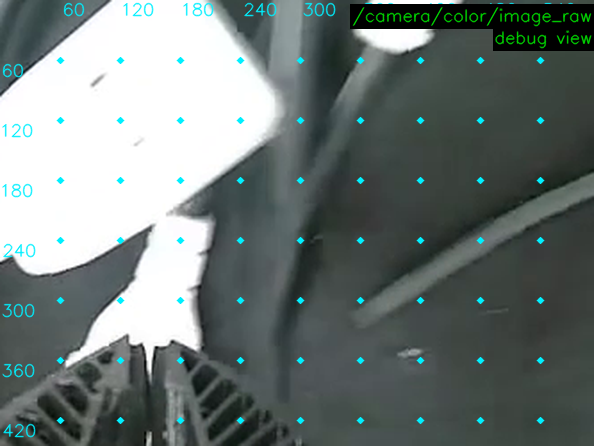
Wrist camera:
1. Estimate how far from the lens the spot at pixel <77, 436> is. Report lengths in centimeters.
10.6 centimeters or so.
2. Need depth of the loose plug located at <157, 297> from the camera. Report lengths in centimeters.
About 15.4 centimeters.
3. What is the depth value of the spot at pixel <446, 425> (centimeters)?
The depth is 16.9 centimeters.
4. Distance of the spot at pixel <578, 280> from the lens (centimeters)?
15.9 centimeters from the camera.
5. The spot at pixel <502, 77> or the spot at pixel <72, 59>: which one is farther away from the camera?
The spot at pixel <502, 77> is deeper.
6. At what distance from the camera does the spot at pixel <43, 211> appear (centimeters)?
Looks like 12.9 centimeters.
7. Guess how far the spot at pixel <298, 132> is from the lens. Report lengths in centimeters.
The depth is 14.5 centimeters.
